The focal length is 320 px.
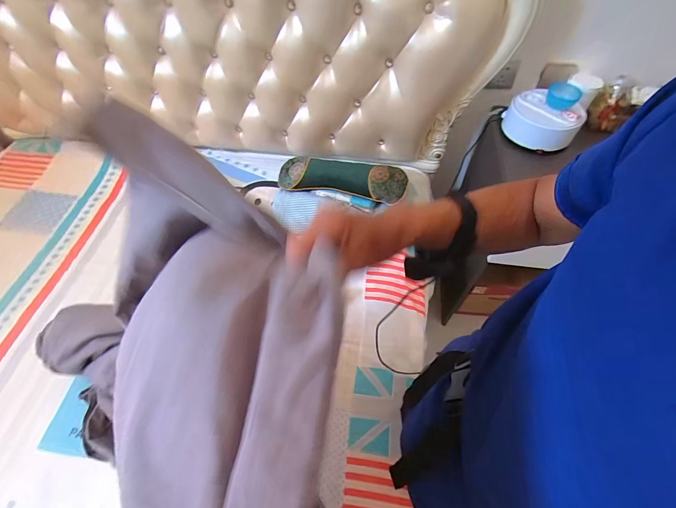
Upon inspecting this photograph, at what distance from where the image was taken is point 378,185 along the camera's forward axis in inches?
40.74

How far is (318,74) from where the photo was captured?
1.031 m

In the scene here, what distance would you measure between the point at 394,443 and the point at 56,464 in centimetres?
80.8

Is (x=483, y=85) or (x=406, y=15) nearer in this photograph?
(x=406, y=15)

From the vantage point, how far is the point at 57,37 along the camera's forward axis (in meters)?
0.974

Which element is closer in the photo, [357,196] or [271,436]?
[271,436]

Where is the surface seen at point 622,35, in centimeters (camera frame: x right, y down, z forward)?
(92.3, -70.9, 102.7)

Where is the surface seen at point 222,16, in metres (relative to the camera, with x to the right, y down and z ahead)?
(-0.321, -0.663, 0.883)

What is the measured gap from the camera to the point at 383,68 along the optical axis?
991 mm

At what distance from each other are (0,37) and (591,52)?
187.5 cm

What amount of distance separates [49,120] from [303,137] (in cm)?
99.6

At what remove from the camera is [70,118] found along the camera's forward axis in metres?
1.234

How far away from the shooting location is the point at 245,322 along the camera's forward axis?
206 millimetres

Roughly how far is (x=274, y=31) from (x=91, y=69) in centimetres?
67.1

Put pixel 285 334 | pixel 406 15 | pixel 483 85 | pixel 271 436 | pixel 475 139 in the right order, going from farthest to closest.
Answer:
pixel 475 139, pixel 483 85, pixel 406 15, pixel 285 334, pixel 271 436

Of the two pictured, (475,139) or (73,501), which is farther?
(475,139)

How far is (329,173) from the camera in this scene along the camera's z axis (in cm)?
109.2

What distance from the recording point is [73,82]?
1103mm

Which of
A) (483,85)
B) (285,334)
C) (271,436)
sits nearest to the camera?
(271,436)

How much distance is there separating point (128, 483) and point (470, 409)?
0.956 ft

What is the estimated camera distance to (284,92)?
105.1cm

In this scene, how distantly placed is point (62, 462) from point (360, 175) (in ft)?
3.644

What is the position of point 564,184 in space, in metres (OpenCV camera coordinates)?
(0.223, -0.069, 0.312)
